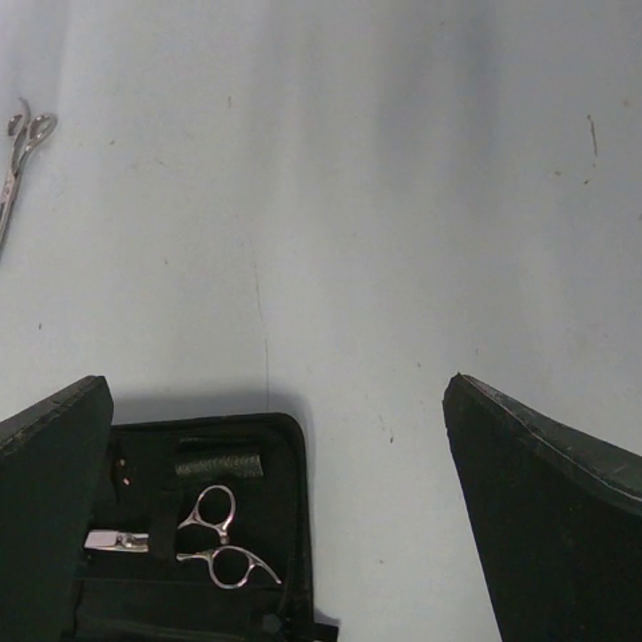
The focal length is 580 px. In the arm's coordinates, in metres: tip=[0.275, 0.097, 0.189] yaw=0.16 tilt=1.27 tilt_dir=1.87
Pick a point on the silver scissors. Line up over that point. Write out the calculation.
Silver scissors: at (102, 541)
Where the gripper would land: (416, 461)
Offset right in the picture ≈ -0.189 m
Offset up in the picture ≈ -0.040 m
Picture right, in the arm's axes = (cos(yaw), sin(yaw)) = (cos(0.16), sin(0.16)) = (0.987, 0.159)
Picture up, in the arm's axes = (-sin(yaw), cos(yaw)) = (-0.159, 0.987)
Move = offset right * picture right + offset up * picture up = -0.189 * (0.987, 0.159) + (-0.040) * (-0.159, 0.987) = (-0.180, -0.070) m
Target = tip + move = (0.275, 0.097) + (-0.180, -0.070) = (0.095, 0.027) m
Length of the move = sqrt((-0.180)^2 + (-0.070)^2) = 0.193 m
Lined up already (within 0.02 m)? 0.193 >= 0.02, so no
